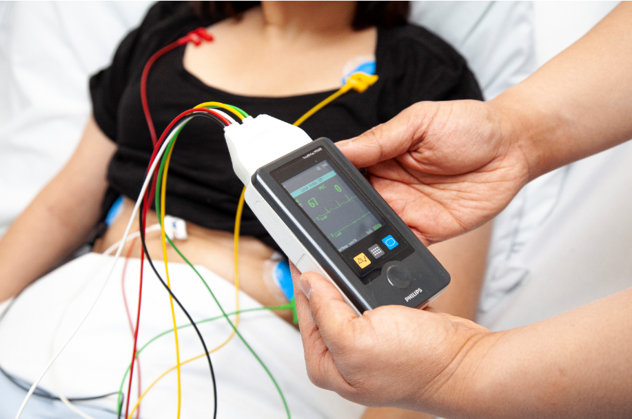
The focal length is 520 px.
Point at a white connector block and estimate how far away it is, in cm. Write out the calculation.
Position in the image: (261, 143)
Opposite edges: (230, 154), (301, 129)
Span in the image = √((301 - 230)² + (154 - 129)²) = 75 px
Actual span ≈ 5.8 cm
Depth = focal length × actual span / span in the image = 520 × 5.8 / 75 = 40.2 cm
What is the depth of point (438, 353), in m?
0.34
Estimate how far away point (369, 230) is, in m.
0.39
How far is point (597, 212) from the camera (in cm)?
55.8
